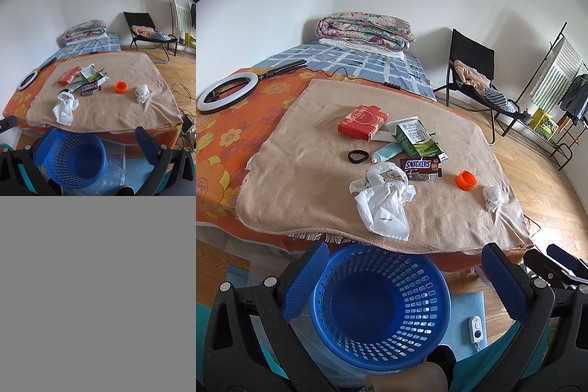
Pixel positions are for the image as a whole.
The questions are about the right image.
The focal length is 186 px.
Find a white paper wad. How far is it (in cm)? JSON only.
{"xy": [491, 196], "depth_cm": 40.1}
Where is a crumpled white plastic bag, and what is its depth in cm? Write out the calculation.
Location: (383, 202)
Edges: (376, 233), (387, 161)
Size in pixels = sqrt((387 - 376)**2 + (233 - 161)**2) = 73 px
True size ~ 10.8 cm
Distance = focal length * true size / size in pixels = 186 * 10.8 / 73 = 27.5 cm
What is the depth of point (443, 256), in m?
0.376
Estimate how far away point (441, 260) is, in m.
0.397
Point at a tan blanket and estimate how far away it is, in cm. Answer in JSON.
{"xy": [306, 169], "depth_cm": 28.9}
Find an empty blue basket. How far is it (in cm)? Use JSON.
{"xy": [381, 308], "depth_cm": 44.2}
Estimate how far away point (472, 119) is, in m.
1.610
